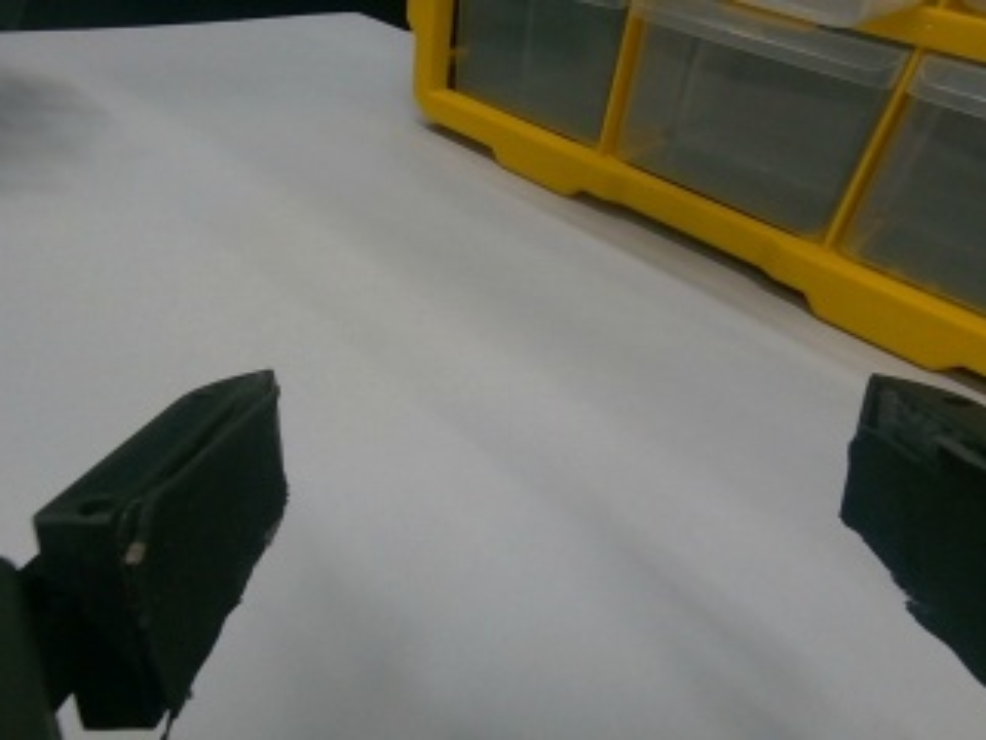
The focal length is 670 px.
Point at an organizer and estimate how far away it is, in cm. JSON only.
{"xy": [762, 87], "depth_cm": 28.3}
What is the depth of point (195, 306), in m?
0.245
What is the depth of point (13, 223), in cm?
27.6
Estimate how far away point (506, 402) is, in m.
0.224
